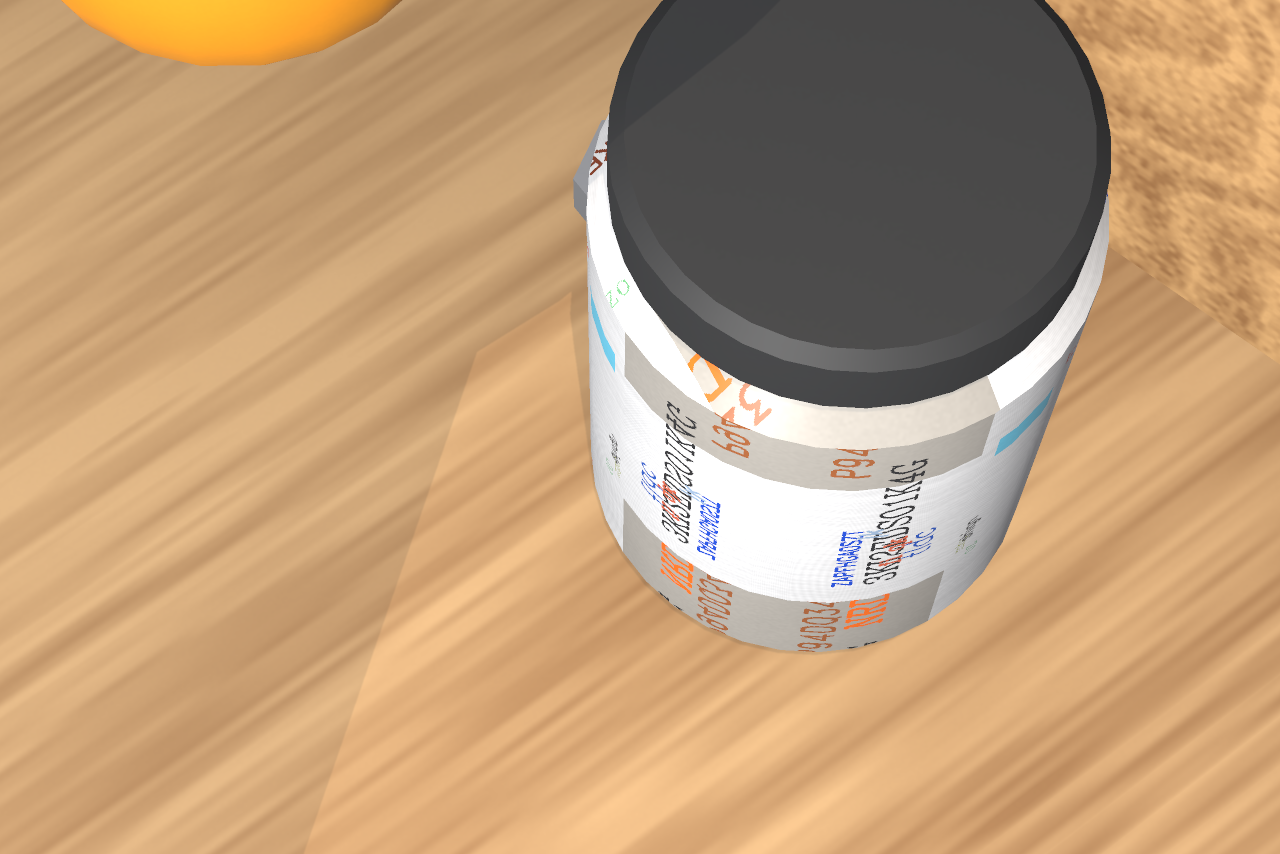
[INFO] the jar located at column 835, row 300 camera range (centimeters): 33.8
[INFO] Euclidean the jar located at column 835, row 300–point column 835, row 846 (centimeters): 11.5
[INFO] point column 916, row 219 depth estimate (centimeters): 34.2
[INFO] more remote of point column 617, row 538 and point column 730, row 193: point column 617, row 538
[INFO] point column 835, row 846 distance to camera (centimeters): 42.5
